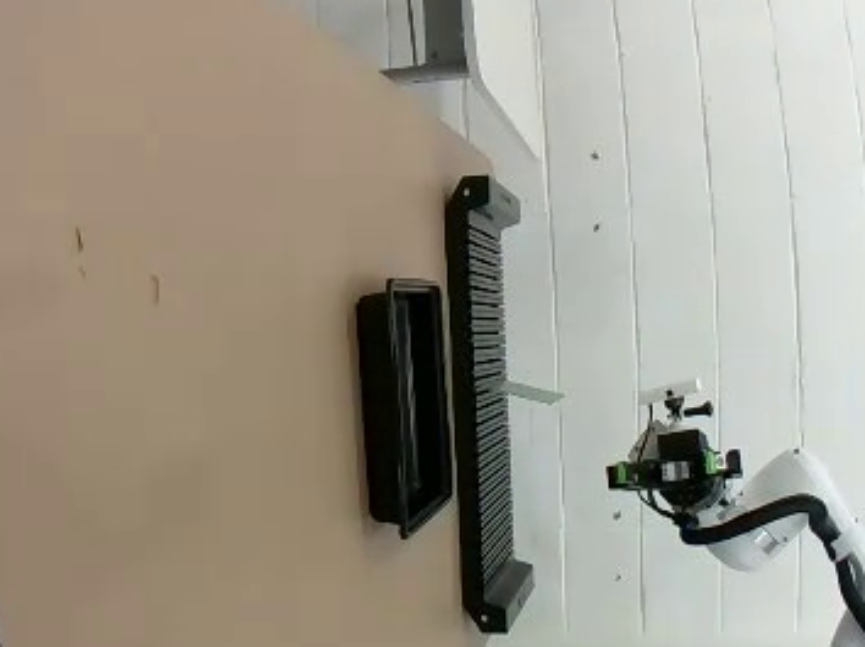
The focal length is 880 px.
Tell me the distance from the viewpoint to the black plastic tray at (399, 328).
0.644 m
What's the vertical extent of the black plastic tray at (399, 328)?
0.033 m
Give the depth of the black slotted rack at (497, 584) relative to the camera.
0.964 m
